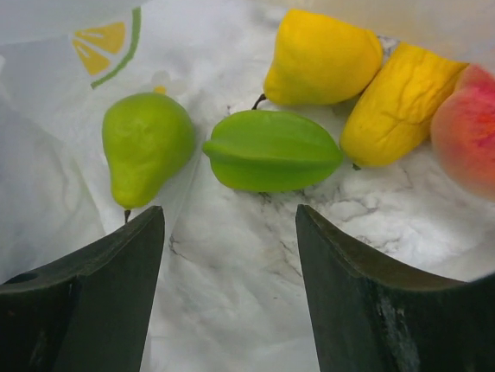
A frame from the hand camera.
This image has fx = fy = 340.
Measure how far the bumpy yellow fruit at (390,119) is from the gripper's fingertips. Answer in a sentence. The gap from the gripper tips to the bumpy yellow fruit at (390,119) is around 11.3 cm.
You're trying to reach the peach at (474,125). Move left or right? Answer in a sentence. To grasp the peach at (474,125), the jaws have to slide right.
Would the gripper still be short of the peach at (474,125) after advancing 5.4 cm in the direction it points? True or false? False.
